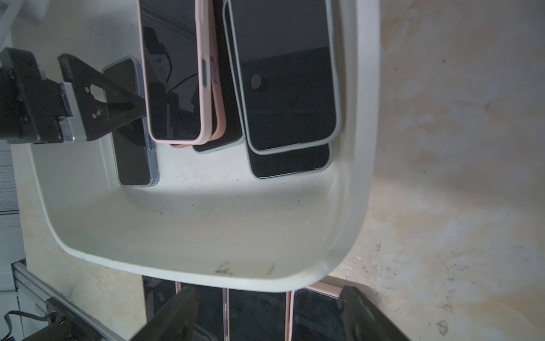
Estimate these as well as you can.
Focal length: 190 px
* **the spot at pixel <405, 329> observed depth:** 16 centimetres
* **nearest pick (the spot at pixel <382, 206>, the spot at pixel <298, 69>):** the spot at pixel <298, 69>
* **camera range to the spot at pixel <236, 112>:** 17 centimetres
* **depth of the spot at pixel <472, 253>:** 13 centimetres
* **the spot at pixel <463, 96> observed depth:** 13 centimetres
